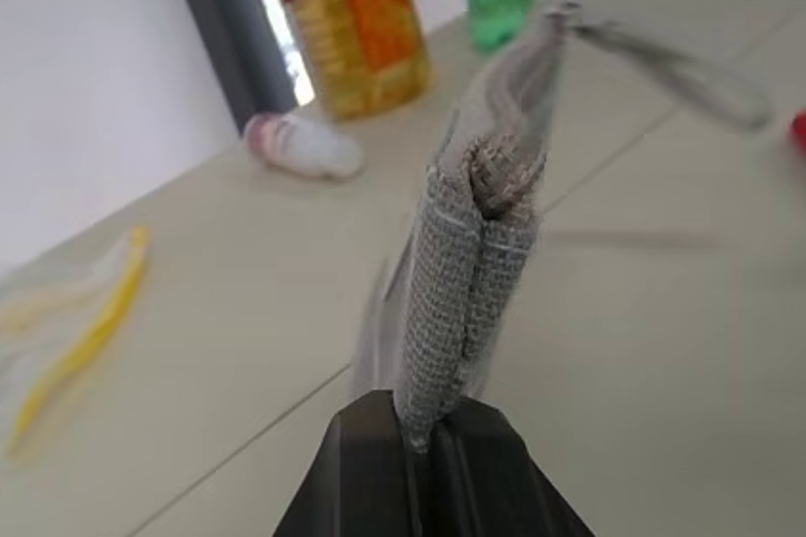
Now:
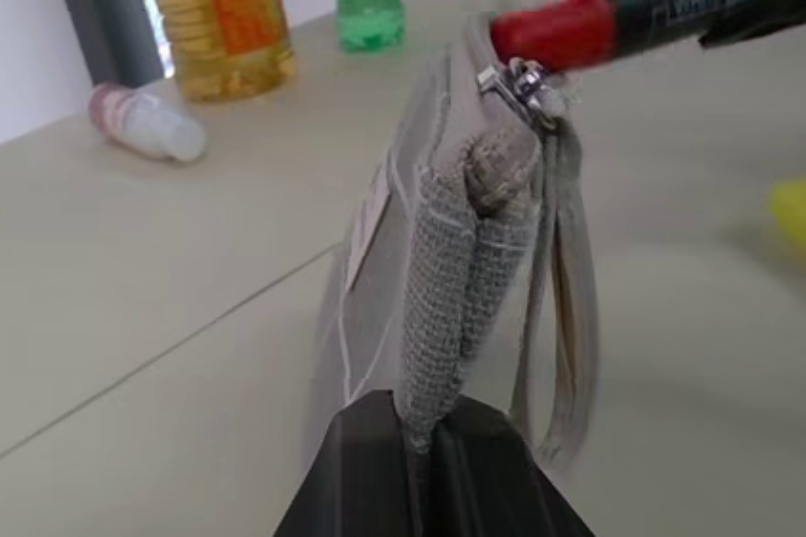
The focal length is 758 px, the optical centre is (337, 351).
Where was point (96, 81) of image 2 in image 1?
[242, 110]
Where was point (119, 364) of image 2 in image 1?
[315, 369]
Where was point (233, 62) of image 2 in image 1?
[375, 77]
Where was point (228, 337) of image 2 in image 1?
hidden
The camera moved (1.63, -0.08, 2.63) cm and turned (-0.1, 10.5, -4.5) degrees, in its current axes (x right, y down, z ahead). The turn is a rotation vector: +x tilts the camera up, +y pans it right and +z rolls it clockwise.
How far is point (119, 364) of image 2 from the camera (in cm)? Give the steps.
Match in image 1: (315, 369)
Lens distortion: small
Corrected for the turn = (315, 369) rotated by (0.1, -10.5, 4.5) degrees = (172, 361)
Disparity in x = 172 − 119 = 53 px
Pixels from centre = 172 − 337 = -165 px
Depth = (focal length × move right − pixels from centre × move ahead) ÷ disparity = (758 × 1.63 − (-165) × 2.63) ÷ 53 = (1235.54 − (-433.95)) ÷ 53 = 1669.49 ÷ 53 = 31.5 cm
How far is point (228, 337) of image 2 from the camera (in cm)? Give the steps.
Match in image 1: hidden, so can't triangulate
Depth by eye ≈ 30.9 cm
